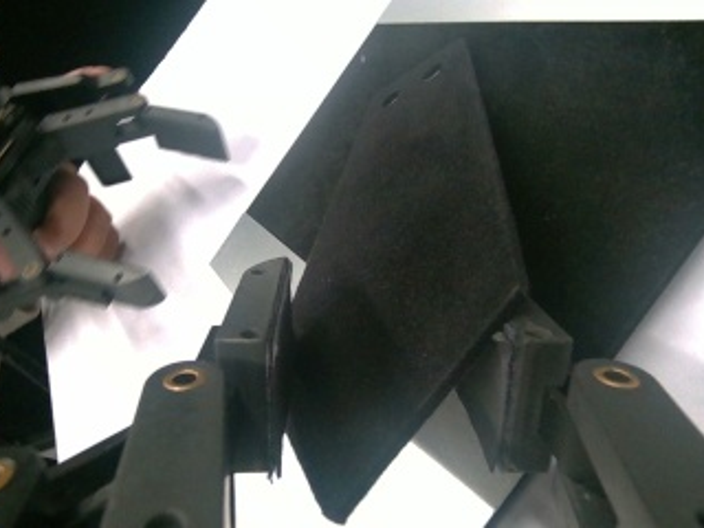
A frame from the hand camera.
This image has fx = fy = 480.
nearest to cam (the flat black panel at x=403, y=306|the point at x=276, y=144): The flat black panel at x=403, y=306
the flat black panel at x=403, y=306 distance from the point at x=276, y=144: 17.3 cm
the point at x=353, y=388 distance from lens: 8.1 cm
closest to lens, the point at x=641, y=236 or the point at x=148, y=203: The point at x=641, y=236
the point at x=700, y=368 distance from viewpoint: 9.5 cm
